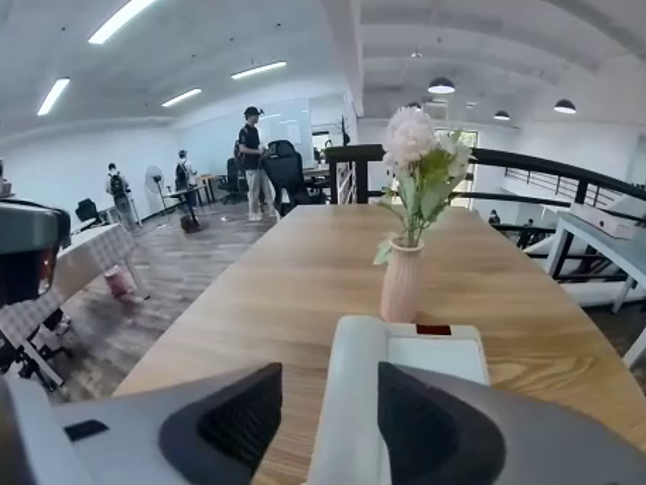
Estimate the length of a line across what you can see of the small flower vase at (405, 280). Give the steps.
True size ≈ 4.7 cm
Edges: (385, 279), (419, 282)
Apparent size = √((419 − 385)² + (282 − 279)²) = 34 px
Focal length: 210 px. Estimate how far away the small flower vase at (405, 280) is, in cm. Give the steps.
Depth = focal length × true size / apparent size = 210 × 4.7 / 34 = 29.0 cm
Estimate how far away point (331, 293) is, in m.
0.402
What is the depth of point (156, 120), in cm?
405.3
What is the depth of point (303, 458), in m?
0.167
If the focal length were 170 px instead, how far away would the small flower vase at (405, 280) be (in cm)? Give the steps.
Depth = focal length × true size / apparent size = 170 × 4.7 / 34 = 23.5 cm
